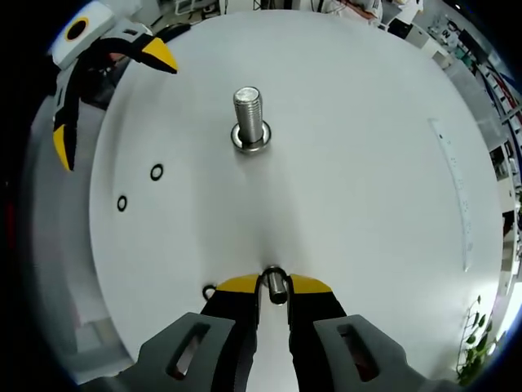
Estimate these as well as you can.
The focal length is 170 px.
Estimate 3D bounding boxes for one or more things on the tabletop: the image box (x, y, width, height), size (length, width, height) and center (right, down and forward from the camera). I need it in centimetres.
1. silver metal bolt: [232, 87, 39, 66]; [3.4, 2.5, 6.5]; [-1.0, -5.3, 12.9] cm

